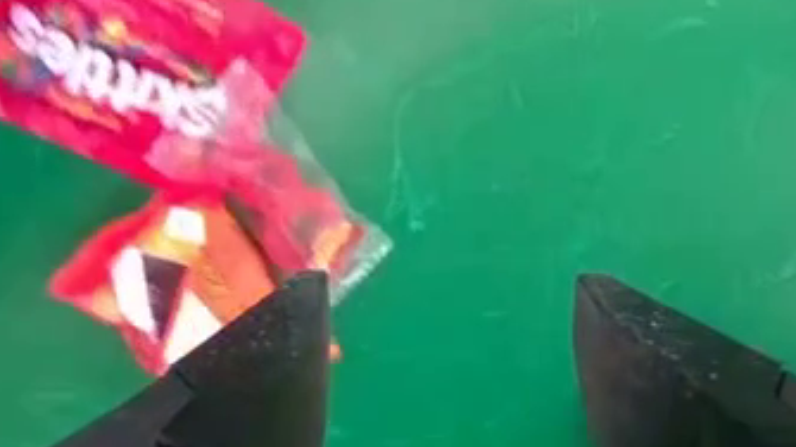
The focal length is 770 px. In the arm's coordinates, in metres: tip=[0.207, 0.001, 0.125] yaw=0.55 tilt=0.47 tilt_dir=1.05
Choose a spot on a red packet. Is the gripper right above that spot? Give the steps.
Red packet: pixel (105, 36)
Spot straight below the gripper: (247, 188)
Offset right in the image ≈ -0.037 m
Offset up in the image ≈ 0.041 m
Image right, in the arm's axes = (cos(yaw), sin(yaw)) = (cos(0.55), sin(0.55)) = (0.853, 0.523)
Image up, in the arm's axes = (-sin(yaw), cos(yaw)) = (-0.523, 0.853)
Move = offset right · image right + offset up · image up = -0.037 · (0.853, 0.523) + 0.041 · (-0.523, 0.853) = (-0.053, 0.016) m
Goal = tip + move = (0.207, 0.001) + (-0.053, 0.016) = (0.154, 0.017) m
Distance to move = √((-0.053)² + 0.016²) = 0.055 m
Lined up (within 0.02 m)? 0.055 ≥ 0.02, so no
